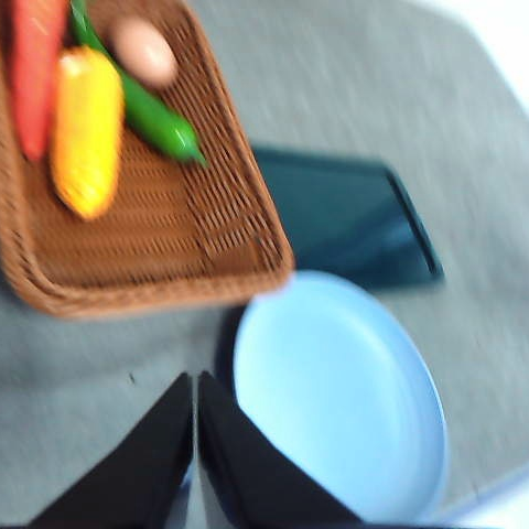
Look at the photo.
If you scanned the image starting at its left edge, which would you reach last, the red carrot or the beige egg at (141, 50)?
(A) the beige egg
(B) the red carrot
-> (A)
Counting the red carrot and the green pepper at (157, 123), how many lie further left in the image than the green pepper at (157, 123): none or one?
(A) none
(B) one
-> (B)
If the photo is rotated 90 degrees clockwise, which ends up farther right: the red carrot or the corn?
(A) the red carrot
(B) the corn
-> (A)
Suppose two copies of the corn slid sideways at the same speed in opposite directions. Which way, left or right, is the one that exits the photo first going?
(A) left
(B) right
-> (A)
